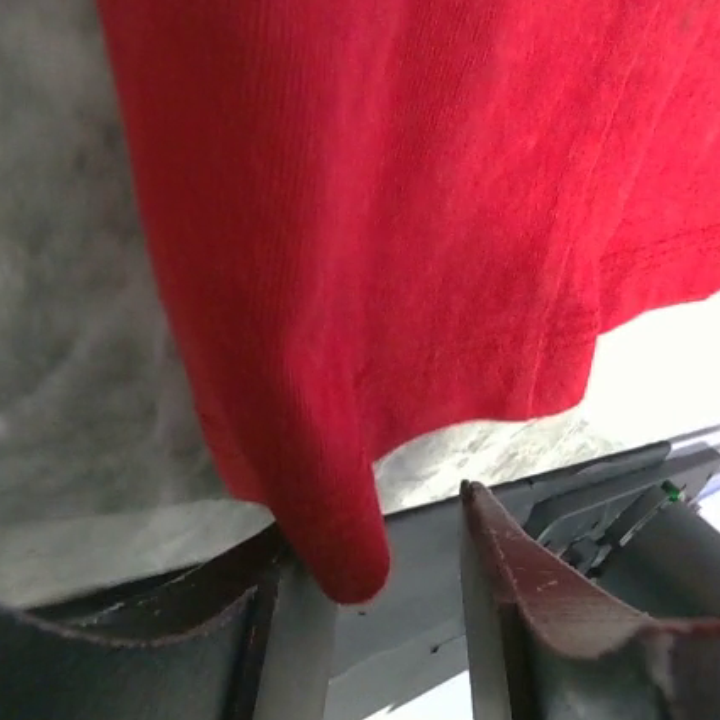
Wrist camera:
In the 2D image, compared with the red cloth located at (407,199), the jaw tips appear lower.
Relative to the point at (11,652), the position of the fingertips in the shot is higher.
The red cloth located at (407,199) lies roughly 7 cm from the fingertips.
